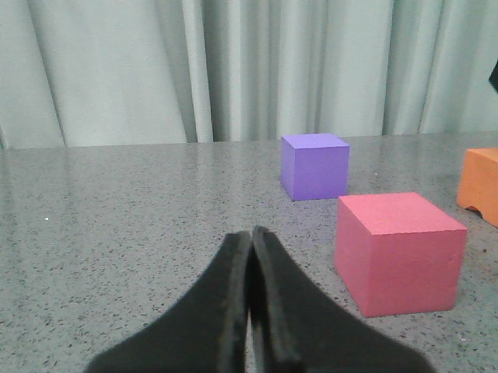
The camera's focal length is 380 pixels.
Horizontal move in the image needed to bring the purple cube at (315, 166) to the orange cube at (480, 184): right.
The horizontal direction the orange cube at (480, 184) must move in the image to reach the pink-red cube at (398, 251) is left.
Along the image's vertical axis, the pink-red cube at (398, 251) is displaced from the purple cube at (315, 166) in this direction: down.
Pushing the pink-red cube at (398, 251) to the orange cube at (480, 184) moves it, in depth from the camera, farther
